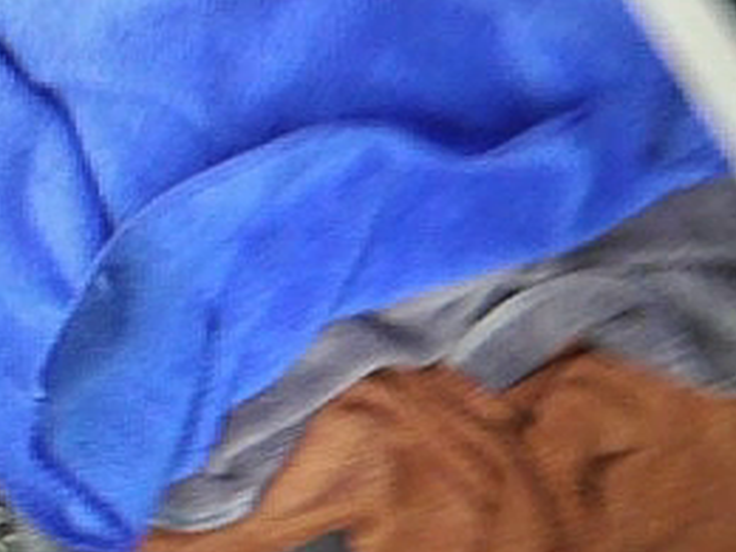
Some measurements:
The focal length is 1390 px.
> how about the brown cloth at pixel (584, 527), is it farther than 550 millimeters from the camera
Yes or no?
no
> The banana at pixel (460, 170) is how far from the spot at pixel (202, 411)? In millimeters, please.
There isn't a banana in this view.
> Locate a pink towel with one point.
There isn't a pink towel in this view.
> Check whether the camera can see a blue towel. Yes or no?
yes
